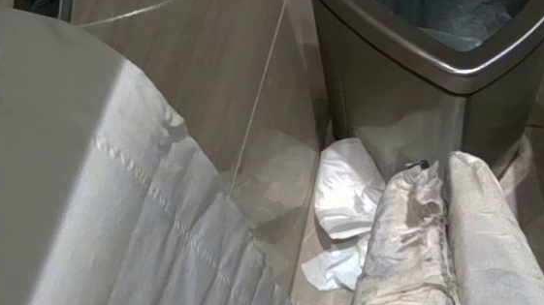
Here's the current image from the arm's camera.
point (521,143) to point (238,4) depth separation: 0.287 m.
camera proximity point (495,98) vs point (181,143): Point (181,143).
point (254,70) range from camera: 0.561 m.
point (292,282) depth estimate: 0.743 m.
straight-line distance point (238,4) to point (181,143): 0.335 m.
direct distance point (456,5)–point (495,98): 0.139 m.
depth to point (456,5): 0.655 m.
